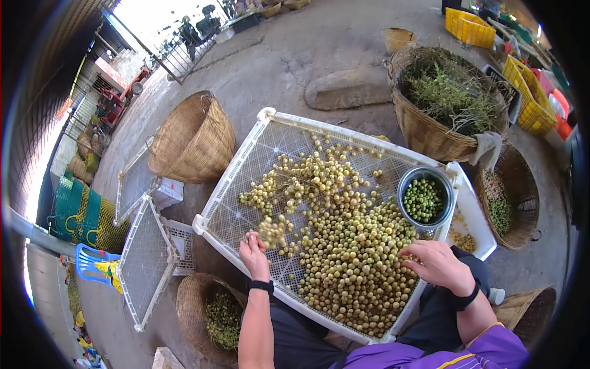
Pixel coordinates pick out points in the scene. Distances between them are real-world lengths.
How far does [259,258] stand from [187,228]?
37.52 inches

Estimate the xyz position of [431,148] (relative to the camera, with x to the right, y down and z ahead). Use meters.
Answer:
(0.531, -0.135, 0.587)

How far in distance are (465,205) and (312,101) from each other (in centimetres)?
108.0

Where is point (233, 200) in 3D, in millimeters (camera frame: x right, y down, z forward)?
(-245, 71, 716)

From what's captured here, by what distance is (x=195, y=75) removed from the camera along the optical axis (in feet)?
7.305

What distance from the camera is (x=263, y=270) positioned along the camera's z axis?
1.339ft

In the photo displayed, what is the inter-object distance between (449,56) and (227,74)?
2.112 meters

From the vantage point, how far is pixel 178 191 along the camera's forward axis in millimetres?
1311

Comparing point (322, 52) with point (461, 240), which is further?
point (322, 52)

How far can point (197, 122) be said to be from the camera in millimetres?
1266

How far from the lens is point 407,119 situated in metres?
0.592

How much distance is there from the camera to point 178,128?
1200mm

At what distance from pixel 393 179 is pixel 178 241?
1.211 m

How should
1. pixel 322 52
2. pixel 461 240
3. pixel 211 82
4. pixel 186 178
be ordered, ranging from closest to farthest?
pixel 461 240, pixel 186 178, pixel 322 52, pixel 211 82

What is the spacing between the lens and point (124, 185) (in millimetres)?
1317

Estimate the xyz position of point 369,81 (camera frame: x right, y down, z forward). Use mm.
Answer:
(479, -656, 1034)

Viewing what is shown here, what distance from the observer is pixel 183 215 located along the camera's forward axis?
4.073ft

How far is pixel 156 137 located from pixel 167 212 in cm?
65.2

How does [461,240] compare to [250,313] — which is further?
[461,240]

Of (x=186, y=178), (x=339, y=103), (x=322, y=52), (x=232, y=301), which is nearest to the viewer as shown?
(x=232, y=301)

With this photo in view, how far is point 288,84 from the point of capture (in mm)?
1338

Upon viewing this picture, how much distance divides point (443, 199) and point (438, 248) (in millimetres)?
274

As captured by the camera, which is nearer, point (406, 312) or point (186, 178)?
point (406, 312)
